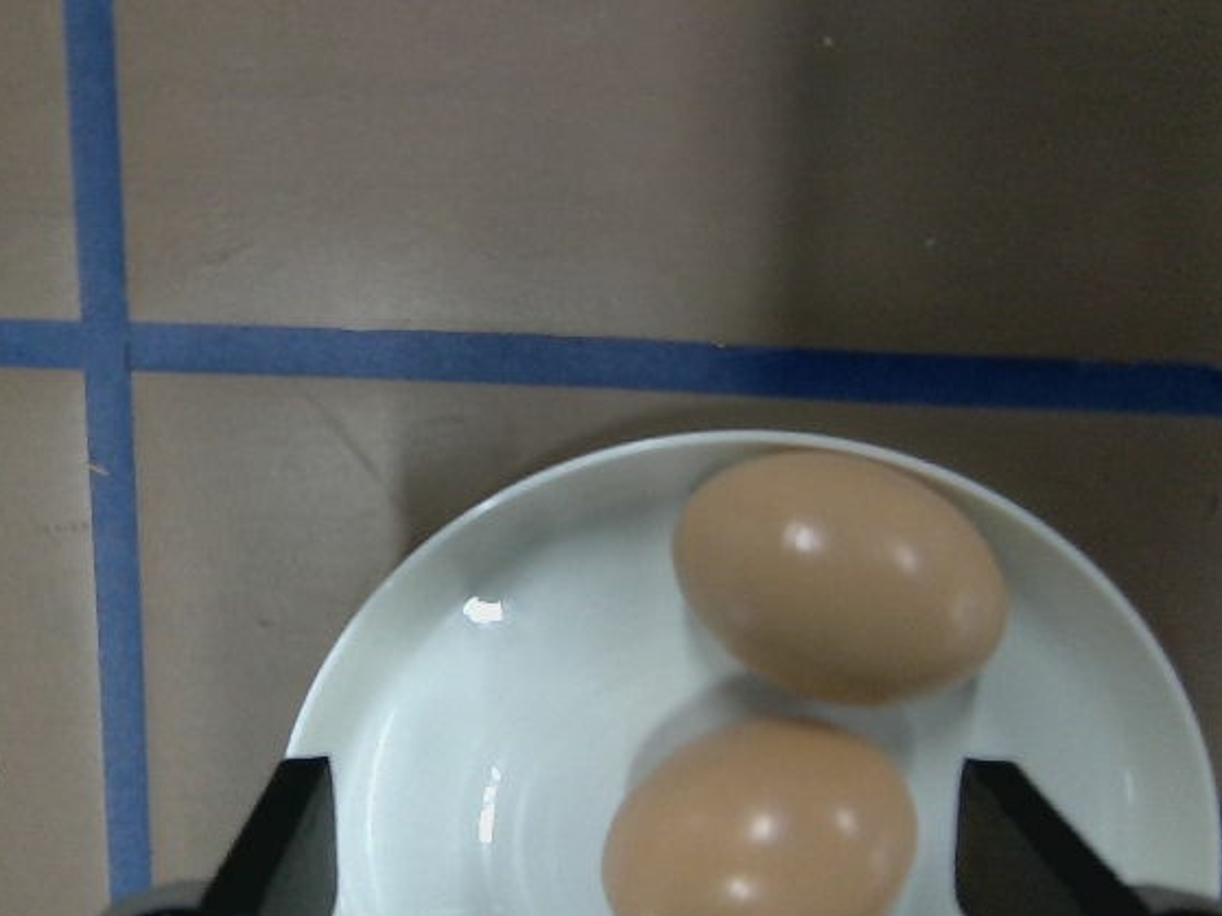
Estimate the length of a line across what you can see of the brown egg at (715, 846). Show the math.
True span ≈ 5.7 cm
Opposite edges: (606, 846), (914, 846)
Apparent span = 914 - 606 = 308 px
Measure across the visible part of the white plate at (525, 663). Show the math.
True span ≈ 16.4 cm
Opposite edges: (304, 706), (1188, 706)
Apparent span = 1188 - 304 = 884 px
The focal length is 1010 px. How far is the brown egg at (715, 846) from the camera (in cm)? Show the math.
Depth = focal length * true span / apparent span = 1010 * 5.7 / 308 = 18.7 cm
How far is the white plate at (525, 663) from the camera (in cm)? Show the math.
Depth = focal length * true span / apparent span = 1010 * 16.4 / 884 = 18.7 cm
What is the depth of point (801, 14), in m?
0.183
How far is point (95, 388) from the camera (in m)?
0.206
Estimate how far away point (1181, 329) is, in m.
0.189
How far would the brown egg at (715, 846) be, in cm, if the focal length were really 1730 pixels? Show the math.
Depth = focal length * true span / apparent span = 1730 * 5.7 / 308 = 32.0 cm
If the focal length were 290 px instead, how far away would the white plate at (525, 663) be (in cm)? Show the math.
Depth = focal length * true span / apparent span = 290 * 16.4 / 884 = 5.4 cm
